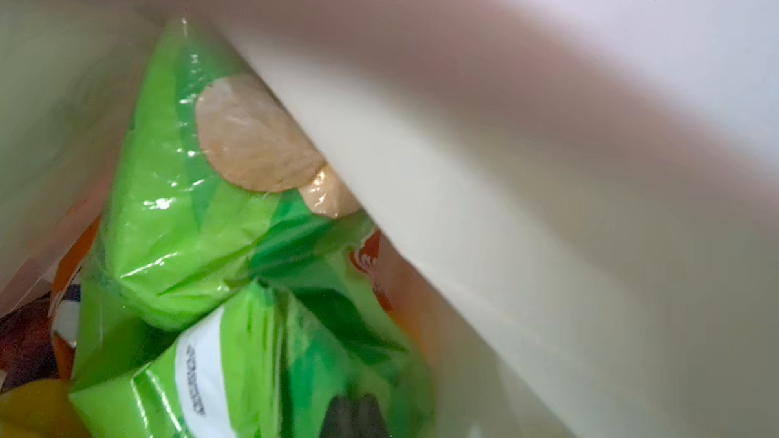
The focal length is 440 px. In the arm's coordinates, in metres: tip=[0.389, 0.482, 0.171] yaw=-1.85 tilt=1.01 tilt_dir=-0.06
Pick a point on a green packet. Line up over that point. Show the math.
Green packet: at (205, 431)
Where the gripper would land: (445, 420)
Gap right in the image ~ -0.053 m
Gap up in the image ~ -0.004 m
Image right, in the arm's axes = (cos(yaw), sin(yaw)) = (cos(-1.85), sin(-1.85)) = (-0.276, -0.961)
Image up, in the arm's axes = (-sin(yaw), cos(yaw)) = (0.961, -0.276)
Move = gap right * image right + gap up * image up = -0.053 * (-0.276, -0.961) + (-0.004) * (0.961, -0.276) = (0.011, 0.052) m
Target = tip + move = (0.389, 0.482) + (0.011, 0.052) = (0.400, 0.534) m
Distance to move = sqrt(0.011**2 + 0.052**2) = 0.053 m
Lined up before moving (within 0.02 m)? 0.053 >= 0.02, so no
